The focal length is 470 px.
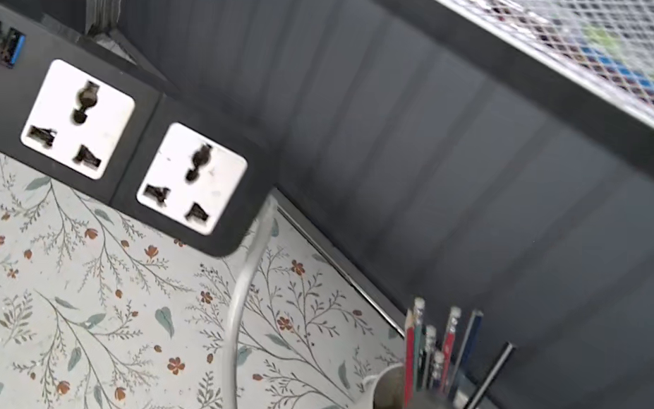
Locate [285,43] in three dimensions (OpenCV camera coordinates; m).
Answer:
(-0.053, -0.190, 0.598)

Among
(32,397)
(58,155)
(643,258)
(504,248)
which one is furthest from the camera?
(504,248)

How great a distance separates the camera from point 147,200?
7.07 inches

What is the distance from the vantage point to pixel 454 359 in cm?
43.5

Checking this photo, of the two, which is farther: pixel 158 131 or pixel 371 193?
pixel 371 193

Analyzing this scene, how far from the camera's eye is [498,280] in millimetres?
562

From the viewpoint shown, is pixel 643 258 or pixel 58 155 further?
pixel 643 258

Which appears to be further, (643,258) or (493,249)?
(493,249)

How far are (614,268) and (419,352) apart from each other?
18.1 cm

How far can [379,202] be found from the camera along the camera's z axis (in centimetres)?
60.9

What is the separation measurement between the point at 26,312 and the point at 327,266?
1.163 feet

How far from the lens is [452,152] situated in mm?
533

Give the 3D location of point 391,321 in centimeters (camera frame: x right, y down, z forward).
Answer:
(6.3, 12.1, 61.2)

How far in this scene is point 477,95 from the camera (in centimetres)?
49.4

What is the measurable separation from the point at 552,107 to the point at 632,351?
20.6 cm

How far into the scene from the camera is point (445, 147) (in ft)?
1.756

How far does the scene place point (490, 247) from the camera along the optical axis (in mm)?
551

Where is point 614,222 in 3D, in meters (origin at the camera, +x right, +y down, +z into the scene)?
(0.218, 0.008, 0.478)

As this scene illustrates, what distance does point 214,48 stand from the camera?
676 mm

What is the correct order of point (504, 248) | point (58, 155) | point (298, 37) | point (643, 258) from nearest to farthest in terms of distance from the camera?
1. point (58, 155)
2. point (643, 258)
3. point (504, 248)
4. point (298, 37)

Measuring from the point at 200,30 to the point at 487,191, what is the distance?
43.1 centimetres

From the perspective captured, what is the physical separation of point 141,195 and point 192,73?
60.1 cm

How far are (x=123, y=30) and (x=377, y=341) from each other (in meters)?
0.647
